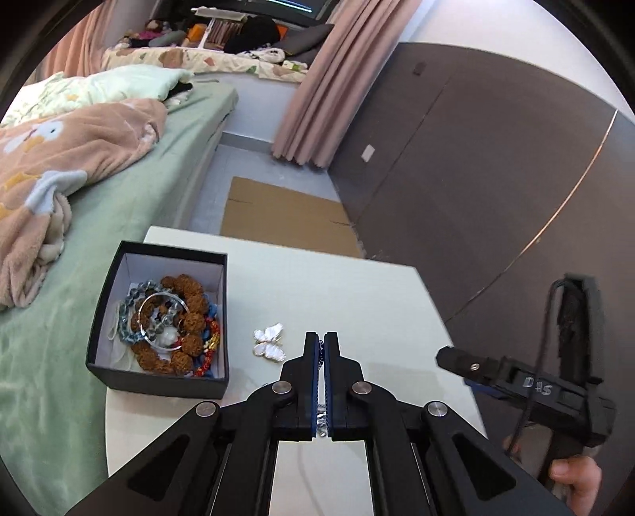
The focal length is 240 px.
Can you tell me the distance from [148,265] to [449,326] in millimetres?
809

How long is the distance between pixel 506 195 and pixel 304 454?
0.81 metres

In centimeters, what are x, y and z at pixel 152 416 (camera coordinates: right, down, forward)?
(-13.5, 11.4, 14.0)

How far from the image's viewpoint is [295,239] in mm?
1090

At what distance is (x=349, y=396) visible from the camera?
72 mm

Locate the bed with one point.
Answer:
(79,357)

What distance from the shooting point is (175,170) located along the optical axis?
38.4cm

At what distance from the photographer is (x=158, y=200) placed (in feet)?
1.03

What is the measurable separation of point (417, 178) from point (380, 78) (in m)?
0.94

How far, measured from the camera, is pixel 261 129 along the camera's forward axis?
1.46 metres

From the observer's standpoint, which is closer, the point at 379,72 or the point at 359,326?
the point at 359,326

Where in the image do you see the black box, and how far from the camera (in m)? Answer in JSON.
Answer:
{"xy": [159, 381], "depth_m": 0.126}

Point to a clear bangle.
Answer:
[163, 322]

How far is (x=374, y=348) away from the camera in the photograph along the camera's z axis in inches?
11.30

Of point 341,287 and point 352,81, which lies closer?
point 341,287

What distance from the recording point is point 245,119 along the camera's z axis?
1.36m

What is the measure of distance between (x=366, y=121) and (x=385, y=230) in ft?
2.67

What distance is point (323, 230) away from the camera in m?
1.23

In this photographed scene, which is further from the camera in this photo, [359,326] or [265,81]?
[265,81]

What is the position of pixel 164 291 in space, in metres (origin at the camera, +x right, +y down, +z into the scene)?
(-0.139, 0.014, 0.187)
